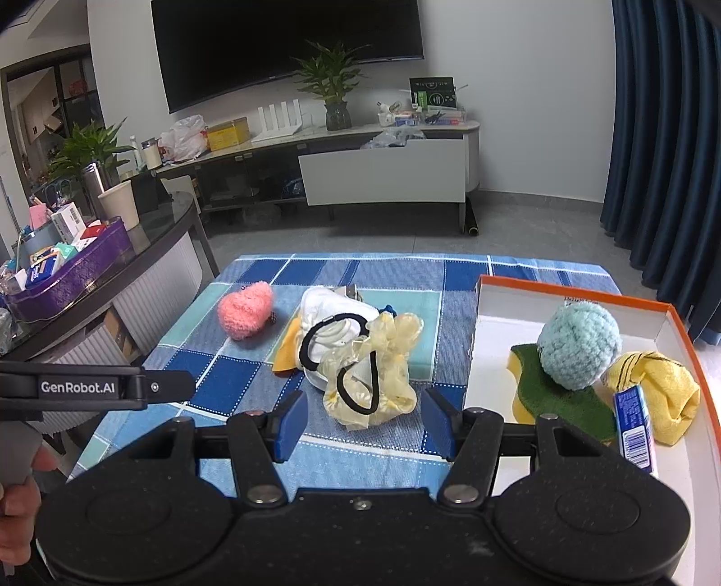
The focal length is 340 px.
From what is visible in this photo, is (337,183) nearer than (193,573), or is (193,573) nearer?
(193,573)

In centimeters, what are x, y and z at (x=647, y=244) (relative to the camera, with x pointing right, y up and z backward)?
(108.1, 27.5, -91.3)

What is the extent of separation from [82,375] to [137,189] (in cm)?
77.7

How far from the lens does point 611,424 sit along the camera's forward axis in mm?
185

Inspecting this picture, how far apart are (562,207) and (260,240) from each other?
1496mm

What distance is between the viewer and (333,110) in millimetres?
1195

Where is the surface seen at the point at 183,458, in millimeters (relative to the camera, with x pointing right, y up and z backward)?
(-42, -33, -65)

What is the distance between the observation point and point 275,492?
0.057 m

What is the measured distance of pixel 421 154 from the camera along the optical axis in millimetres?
1039

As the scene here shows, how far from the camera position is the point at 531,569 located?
0.115ft

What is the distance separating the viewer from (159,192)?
27.83 inches

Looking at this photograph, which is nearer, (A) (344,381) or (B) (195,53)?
(A) (344,381)

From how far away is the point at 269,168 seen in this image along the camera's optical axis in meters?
1.374

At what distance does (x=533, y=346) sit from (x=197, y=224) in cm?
77.9

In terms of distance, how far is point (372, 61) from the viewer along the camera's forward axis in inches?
44.41

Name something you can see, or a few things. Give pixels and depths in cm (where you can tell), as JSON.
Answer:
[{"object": "blue checked cloth", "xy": [225, 361], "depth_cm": 33.7}, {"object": "small blue packet", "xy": [633, 423], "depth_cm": 16.3}, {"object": "yellow cloth", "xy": [658, 392]}, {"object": "dark curtain", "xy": [667, 135]}, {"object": "TV bench", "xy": [382, 176], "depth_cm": 111.7}, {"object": "light blue pompom", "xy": [579, 345], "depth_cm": 18.0}]

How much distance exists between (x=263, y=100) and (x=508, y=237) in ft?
4.319
